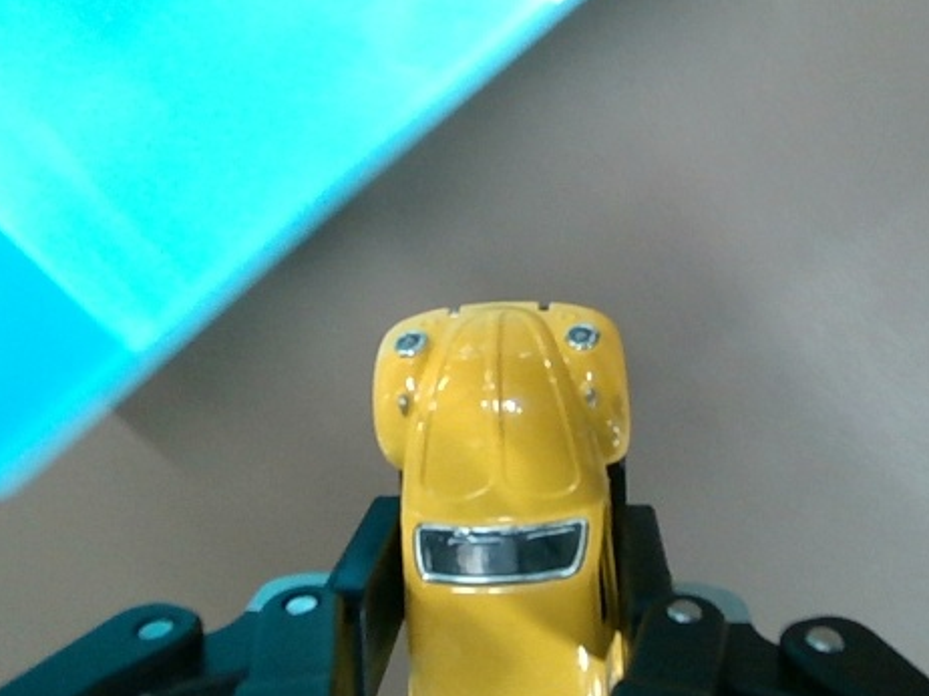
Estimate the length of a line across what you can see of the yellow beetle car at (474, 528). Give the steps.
Actual size ≈ 3.7 cm
Opposite edges: (401, 528), (612, 528)
Apparent size = 612 − 401 = 211 px
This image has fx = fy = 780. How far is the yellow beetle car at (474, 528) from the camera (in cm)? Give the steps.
Depth = focal length × actual size ÷ apparent size = 780 × 3.7 ÷ 211 = 13.7 cm
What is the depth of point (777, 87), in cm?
31.9
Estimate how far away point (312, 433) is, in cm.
35.4
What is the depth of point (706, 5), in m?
0.31
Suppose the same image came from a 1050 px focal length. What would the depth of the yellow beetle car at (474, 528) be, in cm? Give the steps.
Depth = focal length × actual size ÷ apparent size = 1050 × 3.7 ÷ 211 = 18.4 cm
